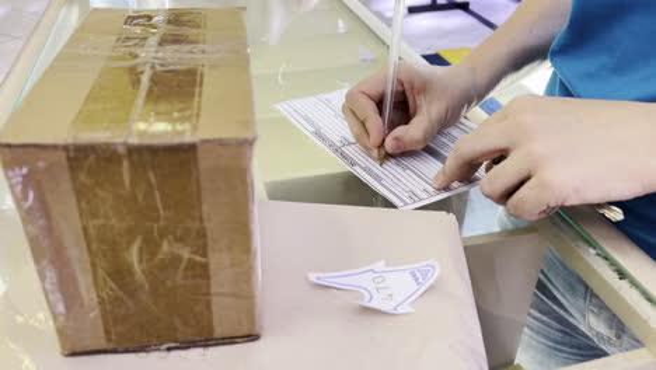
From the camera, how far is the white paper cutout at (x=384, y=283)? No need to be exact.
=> That's 65 cm.
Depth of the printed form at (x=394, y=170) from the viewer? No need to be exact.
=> Maybe 82 cm.
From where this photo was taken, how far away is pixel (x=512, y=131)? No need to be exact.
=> 72 cm, roughly.
